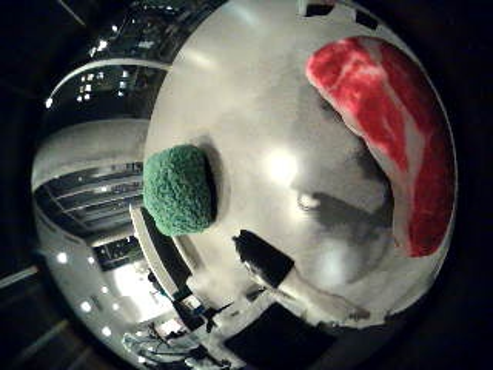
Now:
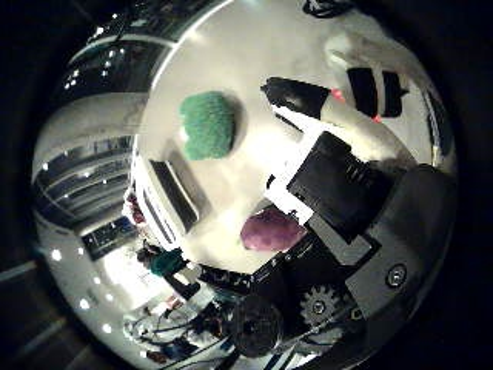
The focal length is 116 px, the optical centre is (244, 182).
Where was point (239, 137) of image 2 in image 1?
[222, 208]
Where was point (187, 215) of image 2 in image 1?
[179, 271]
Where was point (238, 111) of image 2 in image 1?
[217, 170]
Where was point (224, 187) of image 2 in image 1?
[213, 255]
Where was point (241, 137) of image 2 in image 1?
[224, 208]
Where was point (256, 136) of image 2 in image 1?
[242, 211]
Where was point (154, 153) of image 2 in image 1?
hidden
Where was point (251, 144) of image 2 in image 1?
[237, 220]
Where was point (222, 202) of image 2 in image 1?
[214, 267]
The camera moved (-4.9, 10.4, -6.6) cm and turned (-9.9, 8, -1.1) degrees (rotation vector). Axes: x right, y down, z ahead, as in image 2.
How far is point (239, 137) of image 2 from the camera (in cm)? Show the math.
In image 1: (222, 208)
Lens distortion: small
Corrected for the turn = (222, 208) rotated by (9.9, -8, 1.1) degrees = (205, 187)
Disparity in y = 187 - 137 = 50 px
Pixels from centre = 187 - 182 = 5 px
Depth = (focal length * move down - pixels from centre * move ahead) / disparity = (116 * 10.4 - 5 * (-6.6)) / 50 = (1206.4 - (-33)) / 50 = 1239.4 / 50 = 24.8 cm
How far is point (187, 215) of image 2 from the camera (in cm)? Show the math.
In image 1: (179, 271)
Lens distortion: too large to triangulate
Depth ≈ 32.2 cm
